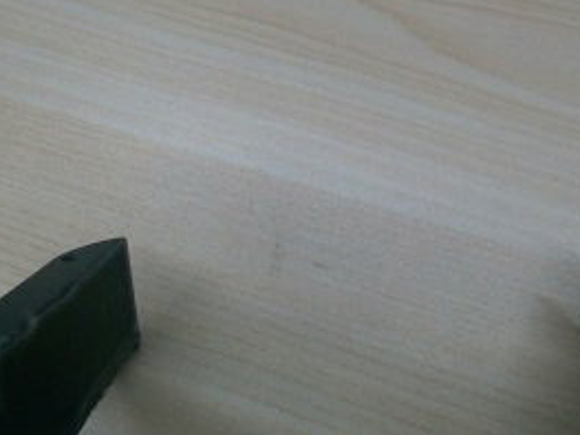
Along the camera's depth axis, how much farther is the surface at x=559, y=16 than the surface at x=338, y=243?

The gap is 3.0 cm.

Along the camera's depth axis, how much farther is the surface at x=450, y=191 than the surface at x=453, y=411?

The gap is 2.2 cm.

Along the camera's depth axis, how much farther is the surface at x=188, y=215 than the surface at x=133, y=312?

The gap is 2.5 cm.

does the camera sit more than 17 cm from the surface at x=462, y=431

No.

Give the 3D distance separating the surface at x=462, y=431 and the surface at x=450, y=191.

Best guess: 5.3 cm.

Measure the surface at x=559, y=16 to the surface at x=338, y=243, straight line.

Approximately 10.0 cm.

